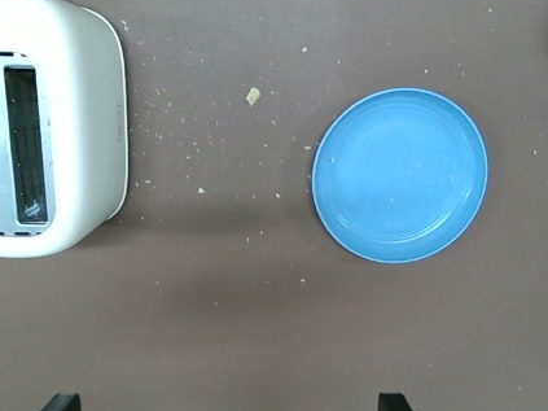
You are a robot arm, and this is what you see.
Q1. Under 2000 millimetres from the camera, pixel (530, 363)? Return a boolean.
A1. true

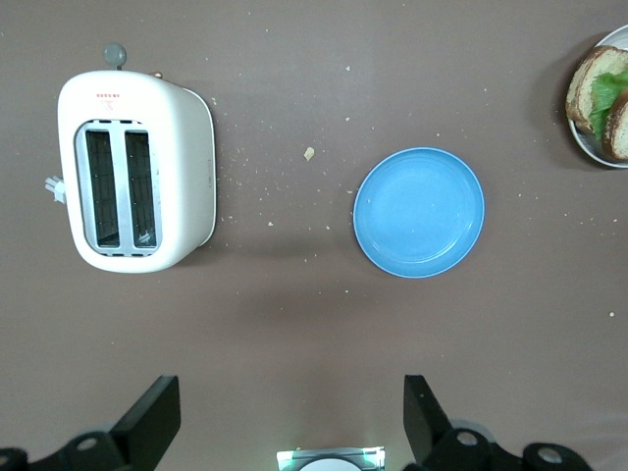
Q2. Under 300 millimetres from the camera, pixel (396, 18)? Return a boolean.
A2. false

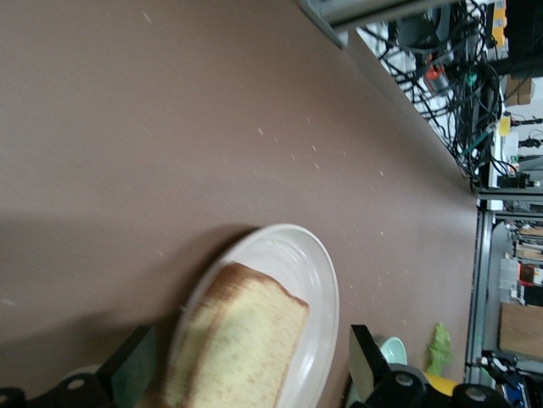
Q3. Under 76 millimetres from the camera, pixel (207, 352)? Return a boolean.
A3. false

